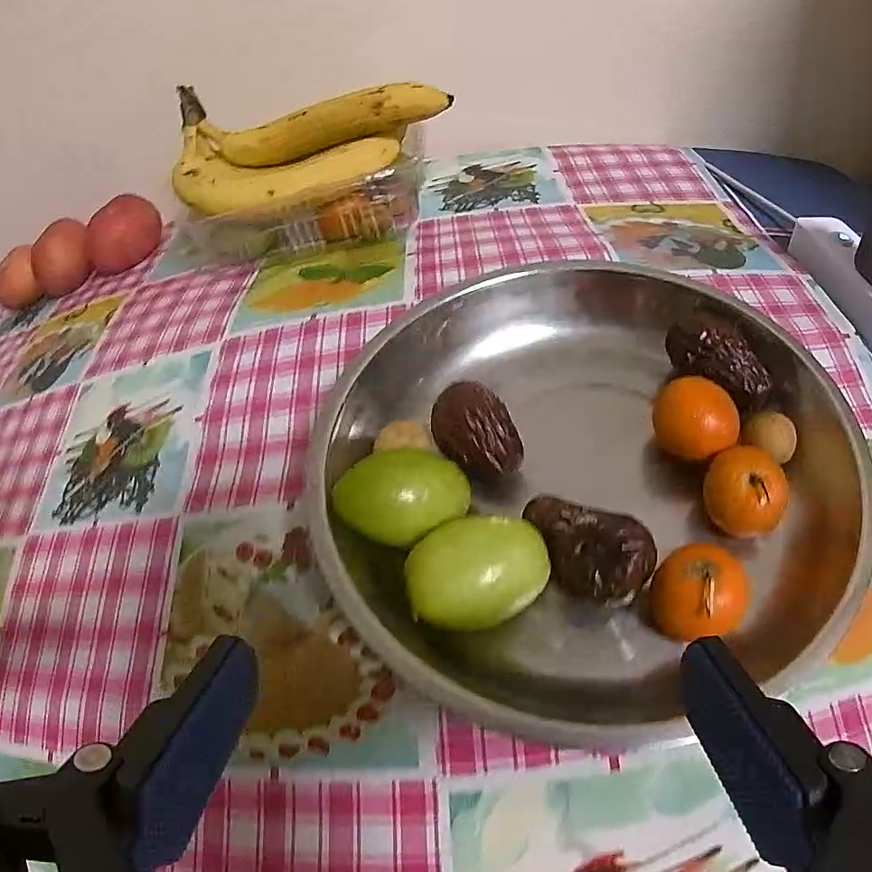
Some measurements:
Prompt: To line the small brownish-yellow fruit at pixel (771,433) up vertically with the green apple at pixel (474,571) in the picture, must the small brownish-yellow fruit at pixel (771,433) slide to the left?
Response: yes

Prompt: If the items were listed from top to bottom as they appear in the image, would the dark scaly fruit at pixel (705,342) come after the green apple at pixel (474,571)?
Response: no

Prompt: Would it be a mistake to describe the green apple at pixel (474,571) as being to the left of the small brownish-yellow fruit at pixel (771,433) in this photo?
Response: no

